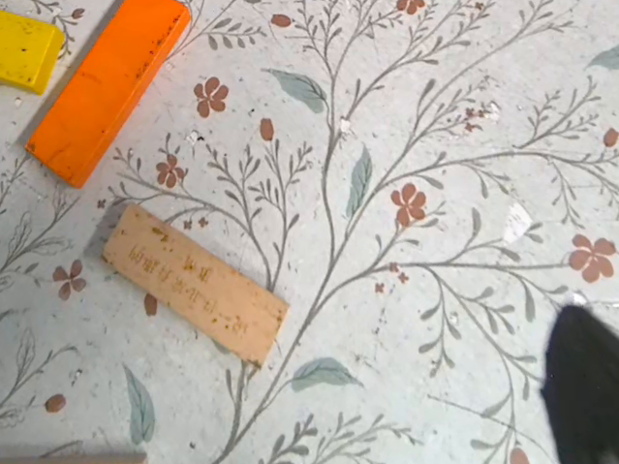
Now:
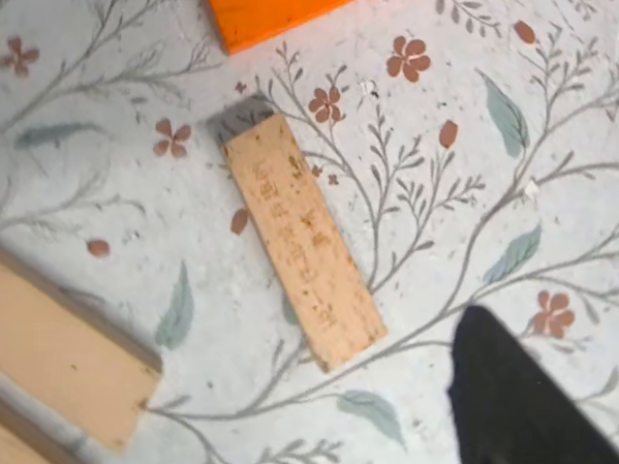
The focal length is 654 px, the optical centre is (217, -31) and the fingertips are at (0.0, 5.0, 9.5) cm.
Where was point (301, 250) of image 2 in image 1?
[195, 290]
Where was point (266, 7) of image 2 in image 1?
[82, 133]
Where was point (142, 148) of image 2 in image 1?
[52, 302]
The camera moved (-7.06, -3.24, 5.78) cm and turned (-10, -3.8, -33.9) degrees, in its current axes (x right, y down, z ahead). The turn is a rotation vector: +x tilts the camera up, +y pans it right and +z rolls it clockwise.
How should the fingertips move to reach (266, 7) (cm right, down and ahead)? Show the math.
Match in image 1: (82, 133)
Lens distortion: small
With the camera's turn undone = (82, 133) rotated by (10, 3.8, 33.9) degrees = (92, -66)
Parallax in x = 92 − 266 = -174 px
Pixels from centre = 92 − 217 = -125 px
Depth = (focal length × move right − pixels from centre × move ahead) / parallax = (654 × (-7.06) − (-125) × 5.78) / (-174) = (-4617.24 − (-722.5)) / (-174) = -3894.74 / (-174) = 22.4 cm
Right of the camera = (x − centre x) × depth / focal length = (266 − 217) × 22.4 / 654 = 1.7 cm
Down from the camera = (y − centre y) × depth / focal length = (7 − (-31)) × 22.4 / 654 = 1.3 cm
From the fingertips = (right, down, depth) − fingertips = (1.7, 1.3, 22.4) − (0.0, 5.0, 9.5) = (1.7, -3.7, 12.9) cm
If I closed now, would that point be between the fingertips? no
